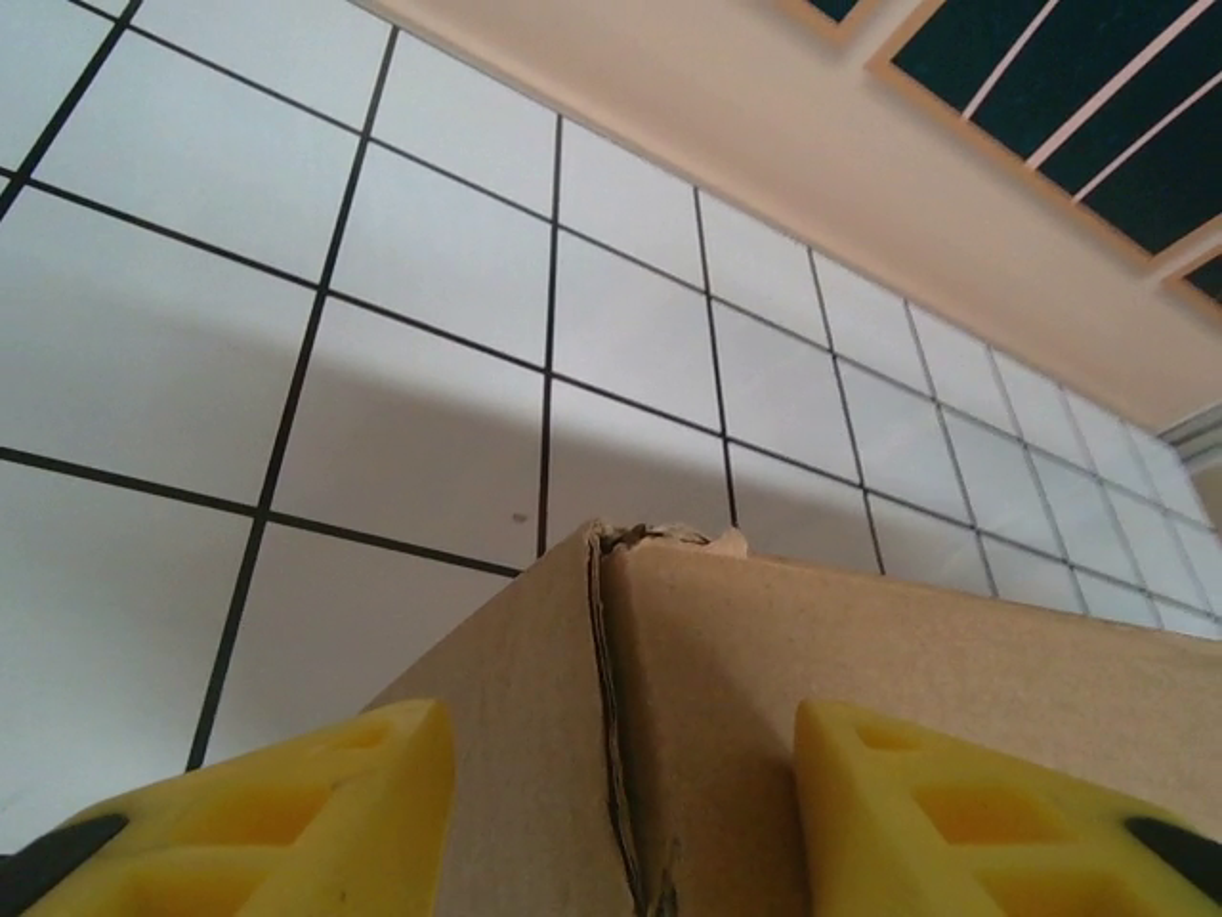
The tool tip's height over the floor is 6.1 inches.
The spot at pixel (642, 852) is 6.3 inches above the floor.
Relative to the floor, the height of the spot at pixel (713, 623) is 6.2 inches.
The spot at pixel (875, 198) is 1.5 inches above the floor.
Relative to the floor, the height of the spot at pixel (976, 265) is 1.3 inches.
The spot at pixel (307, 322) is 0.0 inches above the floor.
